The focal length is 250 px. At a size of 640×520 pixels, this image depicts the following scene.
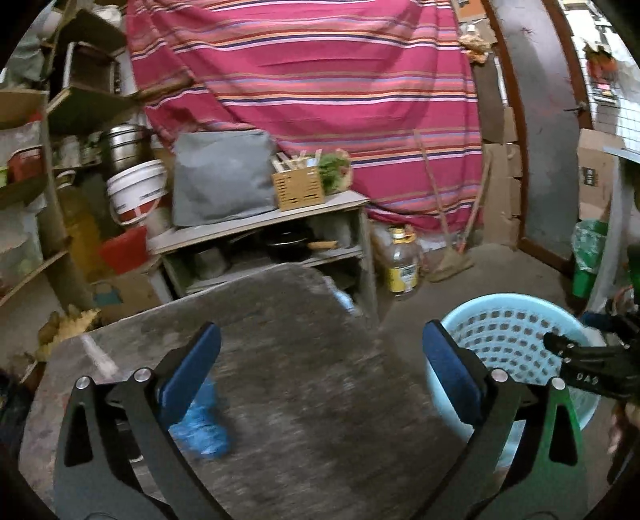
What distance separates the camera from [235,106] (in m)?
0.940

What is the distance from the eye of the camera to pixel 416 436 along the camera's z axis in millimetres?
162

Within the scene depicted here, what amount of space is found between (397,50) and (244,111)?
86.8 centimetres

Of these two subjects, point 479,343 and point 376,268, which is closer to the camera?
point 479,343

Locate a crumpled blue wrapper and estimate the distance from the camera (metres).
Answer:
[200,424], 0.173 metres

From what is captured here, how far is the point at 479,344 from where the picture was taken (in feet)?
1.047

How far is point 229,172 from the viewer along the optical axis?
2.565 ft

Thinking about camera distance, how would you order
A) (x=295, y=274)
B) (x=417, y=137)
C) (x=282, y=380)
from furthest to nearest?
(x=417, y=137) → (x=295, y=274) → (x=282, y=380)

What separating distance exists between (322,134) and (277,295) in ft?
2.912

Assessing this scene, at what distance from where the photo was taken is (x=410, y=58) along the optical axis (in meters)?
0.950

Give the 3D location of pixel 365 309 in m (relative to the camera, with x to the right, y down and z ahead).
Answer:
(0.197, 0.235, 1.037)

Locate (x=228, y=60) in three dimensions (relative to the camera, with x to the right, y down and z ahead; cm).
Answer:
(-42.4, -89.7, 81.8)

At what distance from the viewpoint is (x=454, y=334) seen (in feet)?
0.956

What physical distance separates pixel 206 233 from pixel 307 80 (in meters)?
0.821

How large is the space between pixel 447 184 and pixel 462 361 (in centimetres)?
144.2

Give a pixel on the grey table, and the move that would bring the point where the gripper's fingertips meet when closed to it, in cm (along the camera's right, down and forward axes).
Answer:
(304, 380), offset (-1.7, 10.8, 12.5)

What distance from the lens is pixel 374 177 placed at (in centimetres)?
119.1

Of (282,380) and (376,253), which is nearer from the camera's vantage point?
(282,380)

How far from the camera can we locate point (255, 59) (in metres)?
0.847
